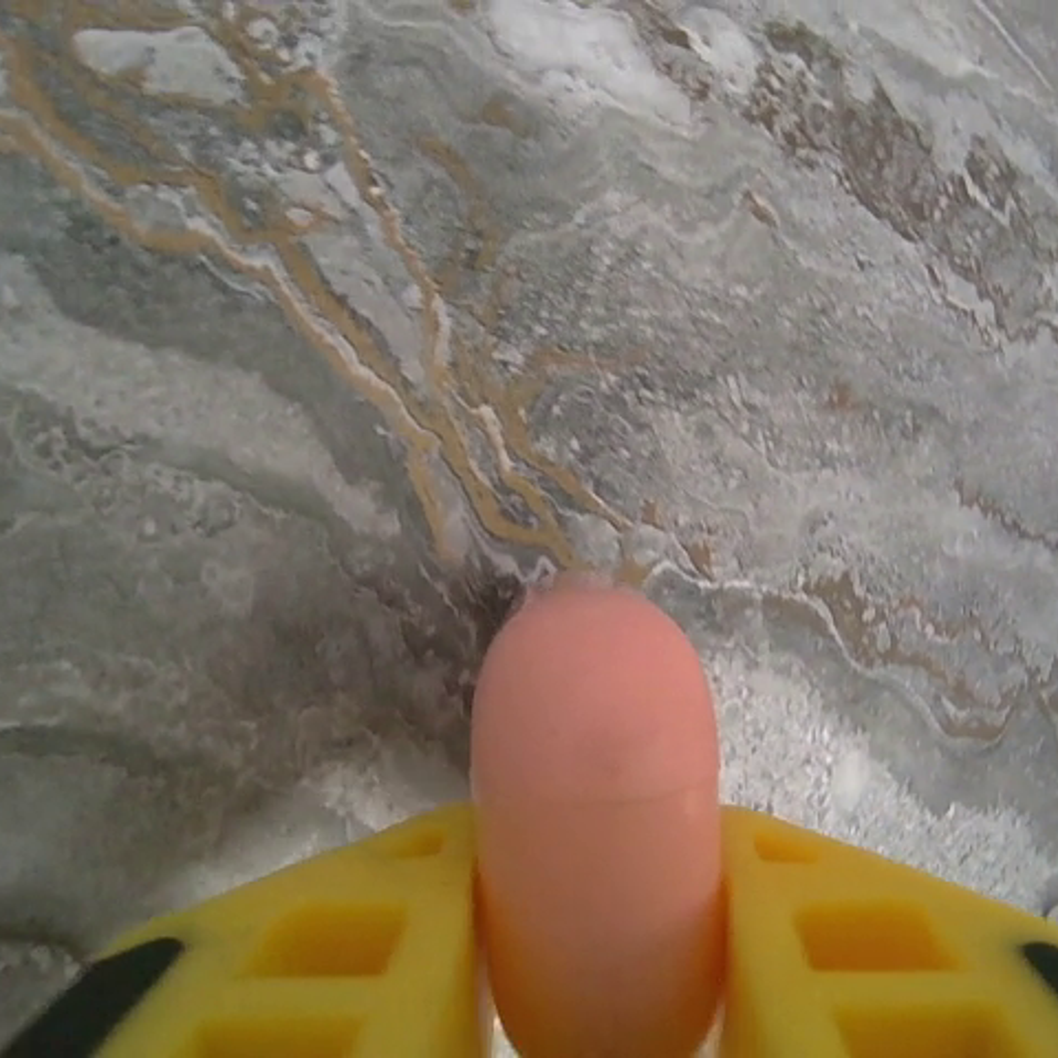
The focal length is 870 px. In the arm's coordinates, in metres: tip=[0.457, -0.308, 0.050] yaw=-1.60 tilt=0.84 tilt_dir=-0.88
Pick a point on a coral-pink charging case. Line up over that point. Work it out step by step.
Coral-pink charging case: at (596, 772)
Spot straight below the gripper: (446, 796)
Error right in the image ≈ -0.012 m (as if seen from straight overhead; perspective puts the point's pixel right of the landing spot)
Error up in the image ≈ 0.013 m
Image right, in the arm's axes = (cos(yaw), sin(yaw)) = (cos(-1.60), sin(-1.60)) = (-0.029, -1.000)
Image up, in the arm's axes = (-sin(yaw), cos(yaw)) = (1.000, -0.029)
Move = error right × image right + error up × image up = -0.012 × (-0.029, -1.000) + 0.013 × (1.000, -0.029) = (0.013, 0.012) m
New position = tip + move = (0.457, -0.308) + (0.013, 0.012) = (0.470, -0.296) m
Length of the move = √(0.013² + 0.012²) = 0.018 m
Lined up already (within 0.02 m)? 0.018 < 0.02, so yes
